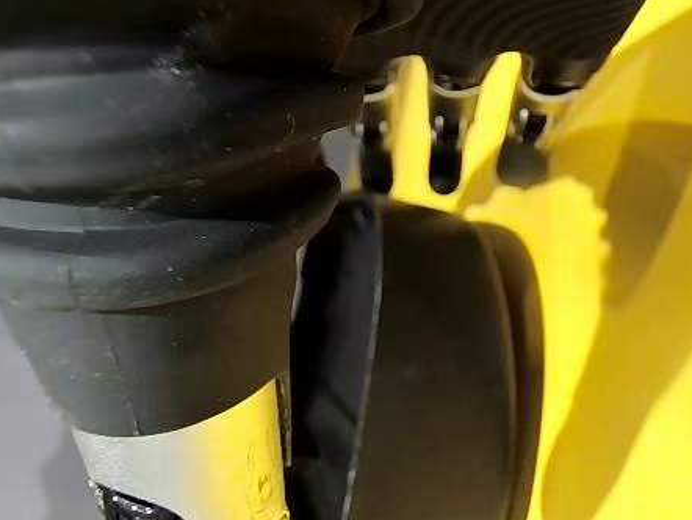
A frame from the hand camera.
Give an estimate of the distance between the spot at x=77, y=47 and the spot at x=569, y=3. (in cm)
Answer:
7.9 centimeters
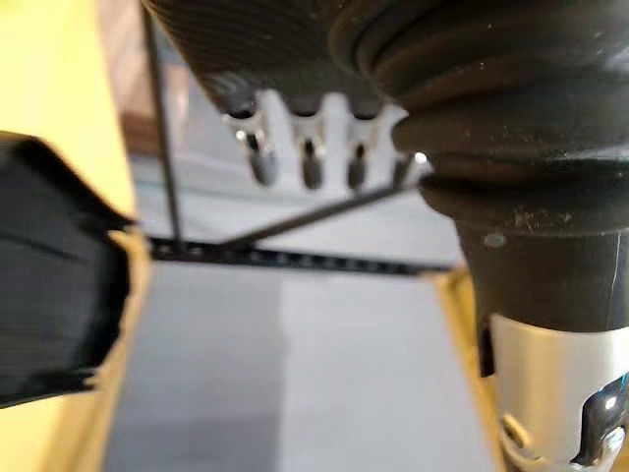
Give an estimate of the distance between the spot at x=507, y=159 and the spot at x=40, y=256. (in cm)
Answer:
25.2 centimeters
